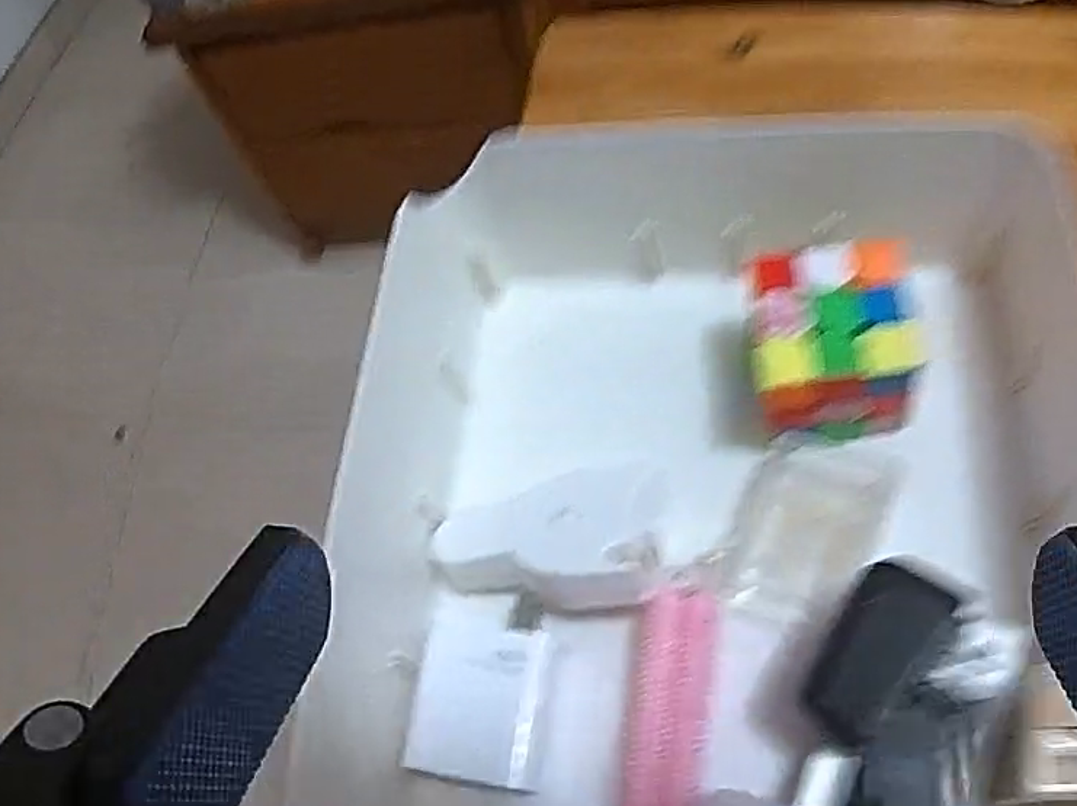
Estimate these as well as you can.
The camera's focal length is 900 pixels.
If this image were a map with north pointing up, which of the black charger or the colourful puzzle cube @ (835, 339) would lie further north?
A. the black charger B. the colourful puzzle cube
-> B. the colourful puzzle cube
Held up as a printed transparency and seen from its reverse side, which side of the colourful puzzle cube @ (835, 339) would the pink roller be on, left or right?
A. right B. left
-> A. right
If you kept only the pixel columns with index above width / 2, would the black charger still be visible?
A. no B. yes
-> B. yes
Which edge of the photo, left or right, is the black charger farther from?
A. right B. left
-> B. left
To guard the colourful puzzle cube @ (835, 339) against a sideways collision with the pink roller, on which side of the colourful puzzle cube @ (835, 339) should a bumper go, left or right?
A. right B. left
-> B. left
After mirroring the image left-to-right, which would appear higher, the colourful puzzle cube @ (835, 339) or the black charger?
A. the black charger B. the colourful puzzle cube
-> B. the colourful puzzle cube
